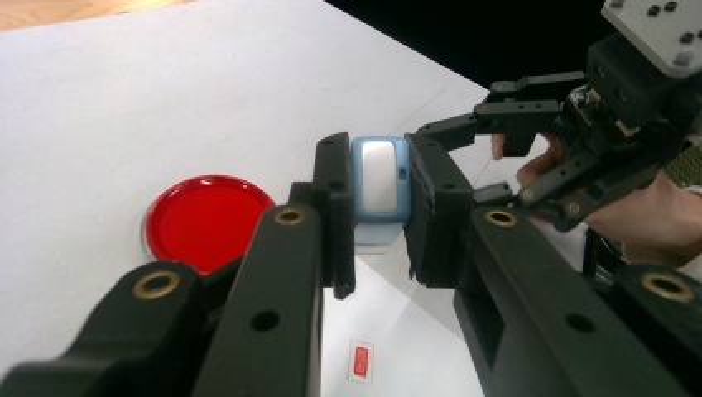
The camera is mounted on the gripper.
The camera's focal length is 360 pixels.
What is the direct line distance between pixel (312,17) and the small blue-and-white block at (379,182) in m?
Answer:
Roughly 0.482 metres.
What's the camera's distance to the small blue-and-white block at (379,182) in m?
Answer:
Roughly 0.102 metres.
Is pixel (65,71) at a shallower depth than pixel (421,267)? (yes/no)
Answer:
No.
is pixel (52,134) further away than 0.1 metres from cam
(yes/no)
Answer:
Yes.
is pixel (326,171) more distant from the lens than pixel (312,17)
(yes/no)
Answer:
No.
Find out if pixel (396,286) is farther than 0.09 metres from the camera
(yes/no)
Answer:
Yes.
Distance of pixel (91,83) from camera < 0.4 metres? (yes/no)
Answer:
Yes.
